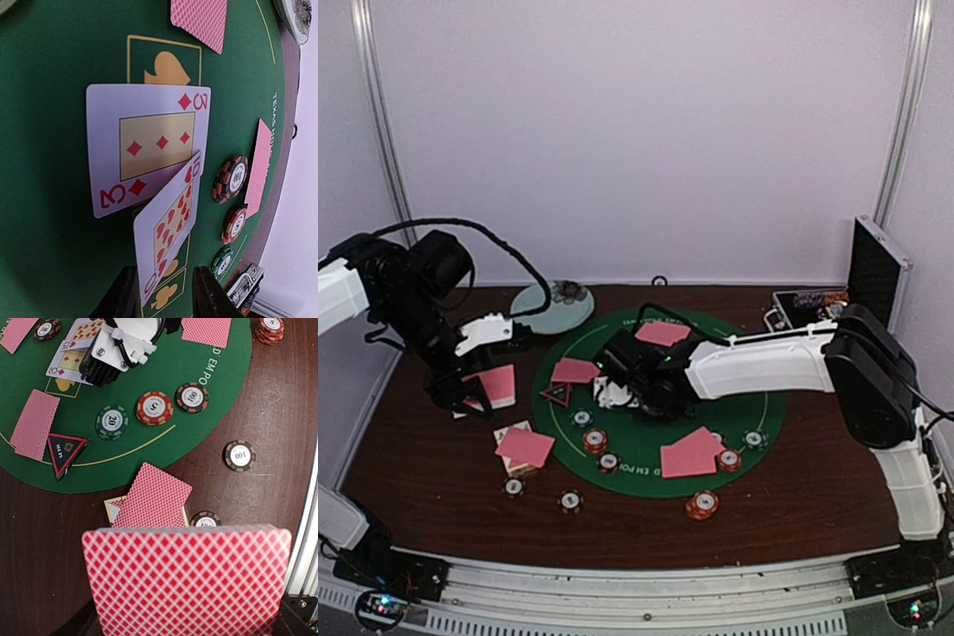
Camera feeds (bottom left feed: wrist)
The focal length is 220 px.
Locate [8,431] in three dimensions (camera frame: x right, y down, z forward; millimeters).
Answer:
(-232, -70, 287)

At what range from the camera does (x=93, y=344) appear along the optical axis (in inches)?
6.35

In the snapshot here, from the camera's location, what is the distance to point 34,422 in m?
0.277

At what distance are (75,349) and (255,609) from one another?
1.166ft

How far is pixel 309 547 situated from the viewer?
0.260m

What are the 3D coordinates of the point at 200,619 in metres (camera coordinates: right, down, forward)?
(0.013, 0.047, 0.062)

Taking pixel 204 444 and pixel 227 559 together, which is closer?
pixel 227 559

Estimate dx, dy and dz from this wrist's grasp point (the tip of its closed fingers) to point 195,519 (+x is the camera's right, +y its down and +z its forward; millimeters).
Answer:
(34, -3, 178)

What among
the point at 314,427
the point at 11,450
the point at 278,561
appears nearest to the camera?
the point at 278,561

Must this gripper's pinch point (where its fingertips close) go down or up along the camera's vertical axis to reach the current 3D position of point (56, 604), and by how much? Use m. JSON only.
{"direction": "down", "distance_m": 0.141}

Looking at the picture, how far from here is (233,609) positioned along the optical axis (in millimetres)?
60

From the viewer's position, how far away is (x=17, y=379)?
286 mm

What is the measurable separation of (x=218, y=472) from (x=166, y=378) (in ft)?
0.454

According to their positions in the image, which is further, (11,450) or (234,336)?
(11,450)

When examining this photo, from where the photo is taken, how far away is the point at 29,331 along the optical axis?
28.0cm

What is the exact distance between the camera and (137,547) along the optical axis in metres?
0.061

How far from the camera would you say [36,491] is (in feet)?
0.939

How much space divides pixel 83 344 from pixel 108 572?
1.060 ft

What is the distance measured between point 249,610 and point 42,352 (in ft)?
1.283

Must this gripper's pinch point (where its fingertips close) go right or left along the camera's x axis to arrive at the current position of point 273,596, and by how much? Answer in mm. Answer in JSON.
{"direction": "right", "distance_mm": 25}

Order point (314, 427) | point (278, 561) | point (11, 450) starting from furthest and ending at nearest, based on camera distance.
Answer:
point (11, 450) > point (314, 427) > point (278, 561)

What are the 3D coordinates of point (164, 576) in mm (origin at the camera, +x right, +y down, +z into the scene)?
(1, 29, 61)

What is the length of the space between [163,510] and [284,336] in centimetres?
31.8

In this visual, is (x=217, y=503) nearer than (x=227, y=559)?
No

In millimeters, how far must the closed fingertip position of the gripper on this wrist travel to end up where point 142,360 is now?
181

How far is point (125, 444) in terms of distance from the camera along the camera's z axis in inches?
10.82
